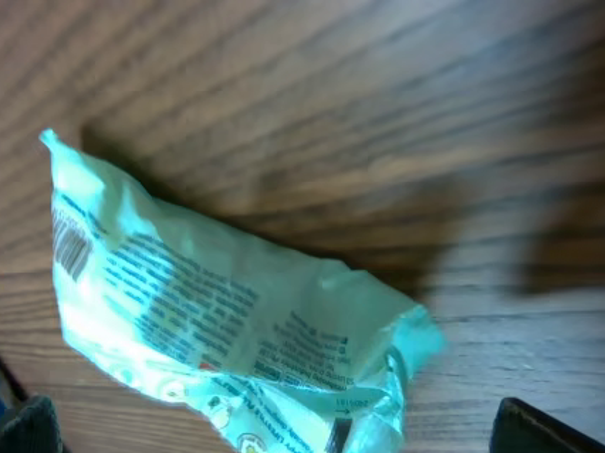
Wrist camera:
wrist view, how much up or down to line the jaws with the teal packet at (x=237, y=325)?
Answer:
Up 0.3 inches.
How much farther forward along the tool axis is the teal packet at (x=237, y=325) than the fingertips?
Answer:
About 1.0 inches.
